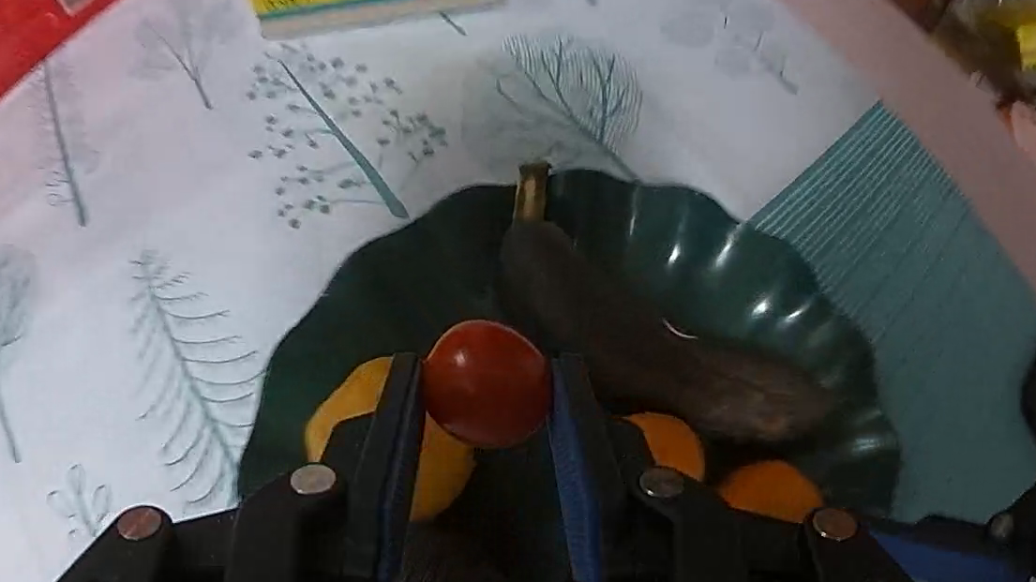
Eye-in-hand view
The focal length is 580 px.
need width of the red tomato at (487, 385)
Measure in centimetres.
2.8 cm
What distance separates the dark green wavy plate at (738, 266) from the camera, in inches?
8.2 in
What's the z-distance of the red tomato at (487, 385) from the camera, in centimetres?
11.0 cm
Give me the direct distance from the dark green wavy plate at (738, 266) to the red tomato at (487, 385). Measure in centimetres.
14.2 cm
